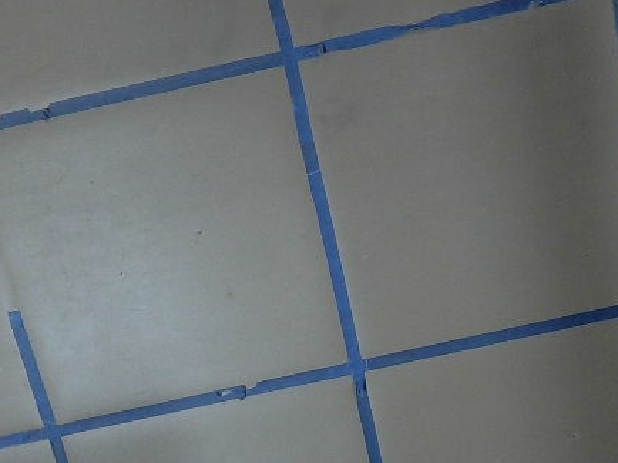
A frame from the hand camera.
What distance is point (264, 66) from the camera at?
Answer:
47.9 centimeters or so.
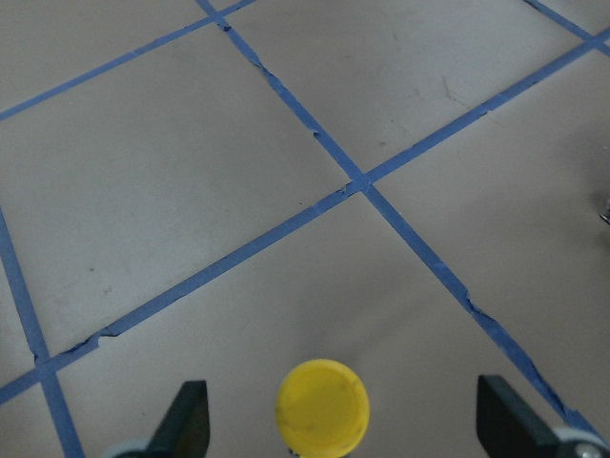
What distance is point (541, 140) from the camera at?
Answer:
32.4 centimeters or so.
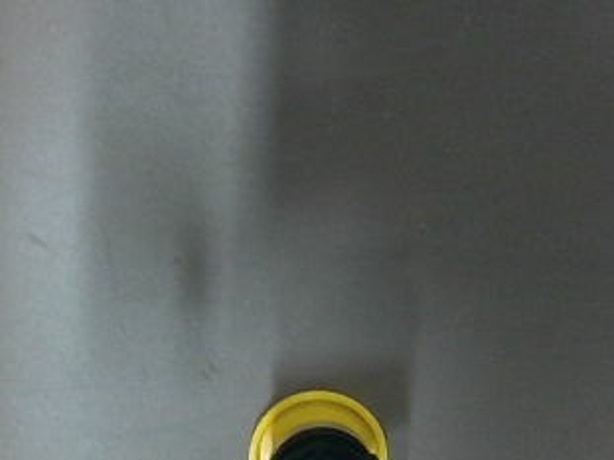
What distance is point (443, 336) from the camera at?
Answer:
25.7 centimeters or so.
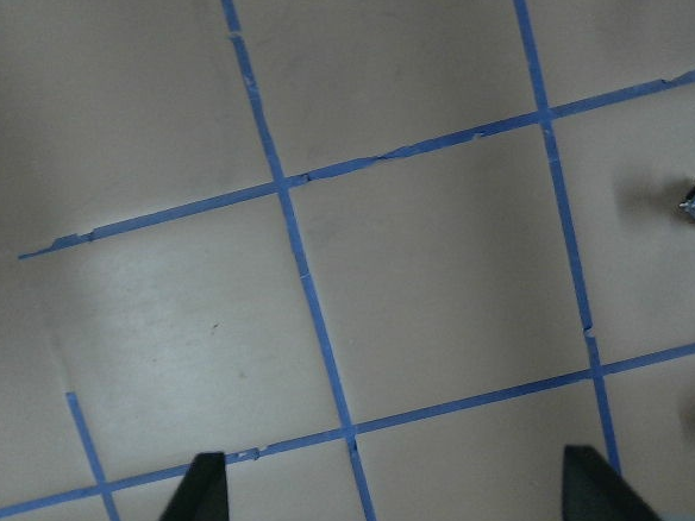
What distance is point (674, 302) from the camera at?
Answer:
50.2 centimeters or so.
